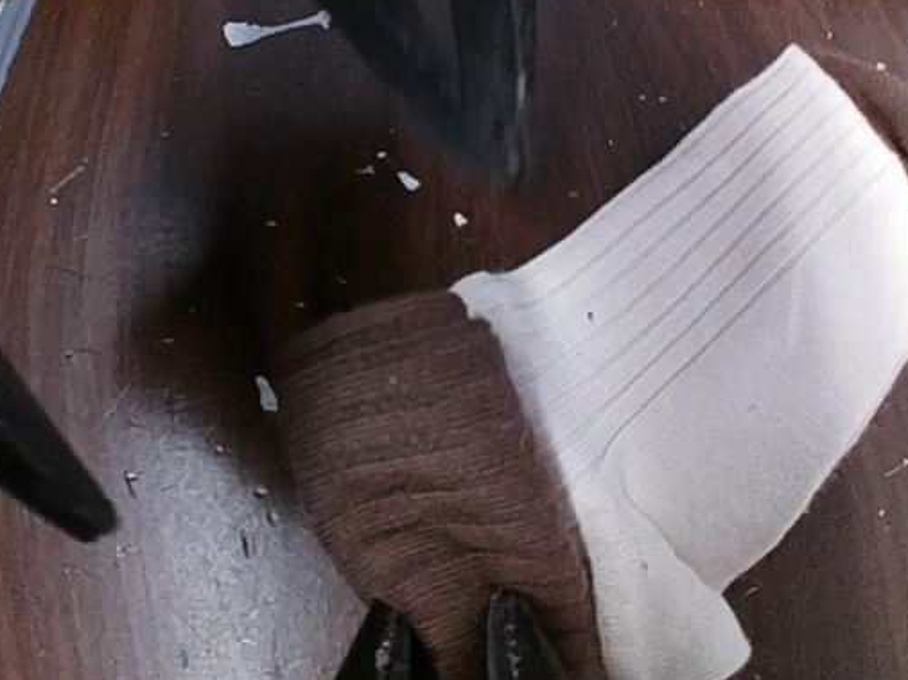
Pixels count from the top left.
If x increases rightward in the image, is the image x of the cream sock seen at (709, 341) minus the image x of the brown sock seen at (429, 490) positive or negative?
positive
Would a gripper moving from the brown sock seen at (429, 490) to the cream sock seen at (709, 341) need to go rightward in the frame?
yes
